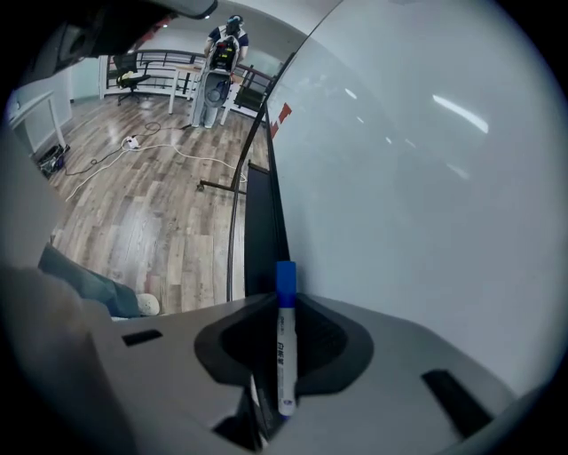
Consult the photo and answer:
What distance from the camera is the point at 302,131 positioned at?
18.2cm

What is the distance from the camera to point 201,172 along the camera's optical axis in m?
1.202

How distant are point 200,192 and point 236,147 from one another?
109.4cm

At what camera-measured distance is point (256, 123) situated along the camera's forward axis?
2.387ft

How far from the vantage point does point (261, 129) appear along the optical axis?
2535 millimetres

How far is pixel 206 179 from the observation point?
1194mm

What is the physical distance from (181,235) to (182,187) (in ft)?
1.601

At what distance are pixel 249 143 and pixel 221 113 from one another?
2.475 metres

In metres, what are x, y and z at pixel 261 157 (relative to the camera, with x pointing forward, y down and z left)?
(1.942, -1.091, 0.402)

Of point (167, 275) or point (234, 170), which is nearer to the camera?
point (167, 275)

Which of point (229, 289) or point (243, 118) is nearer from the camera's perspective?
point (229, 289)

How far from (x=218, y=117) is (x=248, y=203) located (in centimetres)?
303.2

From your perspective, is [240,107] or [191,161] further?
[240,107]

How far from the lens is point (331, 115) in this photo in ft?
0.418

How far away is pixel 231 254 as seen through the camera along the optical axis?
0.580 metres

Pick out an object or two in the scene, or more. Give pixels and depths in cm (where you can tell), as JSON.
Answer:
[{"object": "person", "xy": [242, 40]}, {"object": "black tray", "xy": [260, 235]}, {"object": "whiteboard marker", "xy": [286, 337], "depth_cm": 9.4}]

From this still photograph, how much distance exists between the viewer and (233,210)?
719mm

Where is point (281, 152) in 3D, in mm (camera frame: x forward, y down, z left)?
(235, -142, 10)
